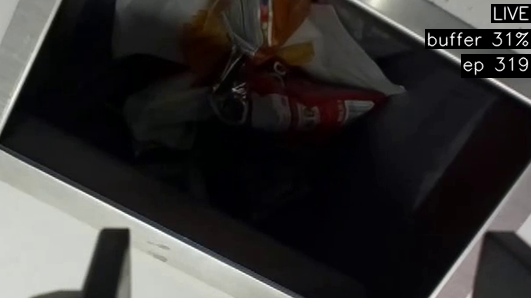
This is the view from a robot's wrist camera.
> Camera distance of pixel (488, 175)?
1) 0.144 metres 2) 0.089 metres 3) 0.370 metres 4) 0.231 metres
3
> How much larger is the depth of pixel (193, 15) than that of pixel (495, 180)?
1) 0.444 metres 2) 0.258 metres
2
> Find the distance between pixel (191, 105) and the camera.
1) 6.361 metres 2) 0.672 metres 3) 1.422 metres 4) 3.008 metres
2
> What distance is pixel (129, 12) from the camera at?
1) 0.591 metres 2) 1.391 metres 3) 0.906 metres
1
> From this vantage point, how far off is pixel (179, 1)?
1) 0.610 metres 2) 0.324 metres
1
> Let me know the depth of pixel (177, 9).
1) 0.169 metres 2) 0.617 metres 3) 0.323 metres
2
